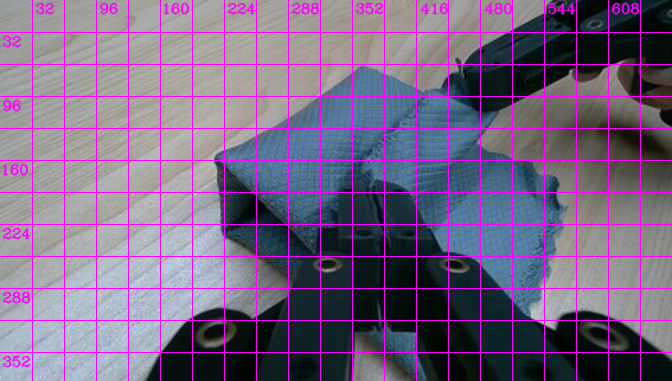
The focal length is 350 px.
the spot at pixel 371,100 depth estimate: 5.6 inches
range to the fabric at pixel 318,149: 4.1 inches
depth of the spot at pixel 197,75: 7.3 inches
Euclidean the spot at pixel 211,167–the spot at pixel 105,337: 2.9 inches
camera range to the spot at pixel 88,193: 5.4 inches
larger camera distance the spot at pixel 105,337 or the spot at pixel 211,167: the spot at pixel 211,167
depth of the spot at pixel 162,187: 5.7 inches
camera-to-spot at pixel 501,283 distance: 5.4 inches
